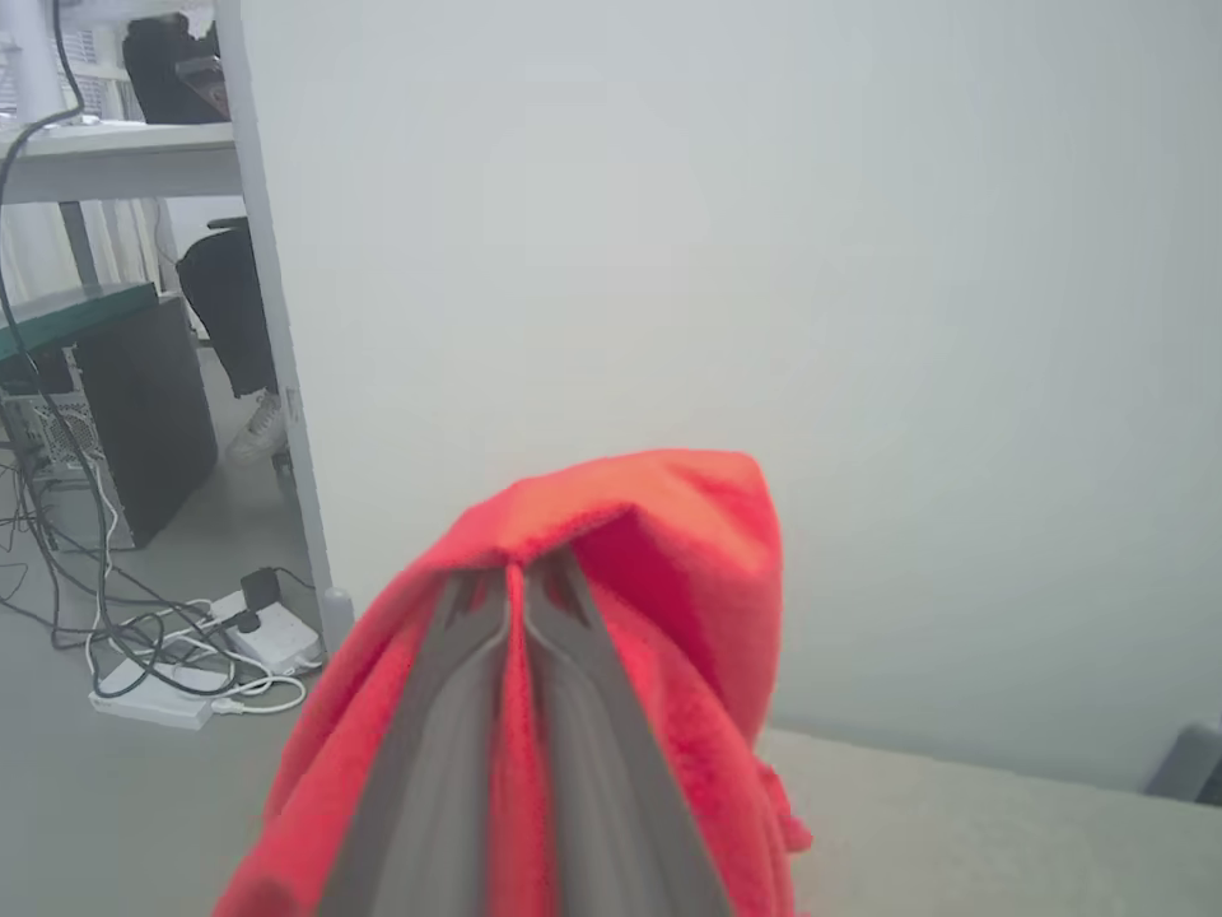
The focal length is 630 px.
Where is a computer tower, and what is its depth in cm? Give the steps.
Pixel: (121, 373)
Endpoints: (81, 331), (156, 533)
Apparent span = sqrt((156 - 81)^2 + (533 - 331)^2) = 215 px
Actual span ≈ 45.1 cm
Depth = focal length * actual span / apparent span = 630 * 45.1 / 215 = 132.2 cm
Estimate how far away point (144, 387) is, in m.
1.328
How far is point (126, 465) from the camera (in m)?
1.252
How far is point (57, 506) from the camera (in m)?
1.216
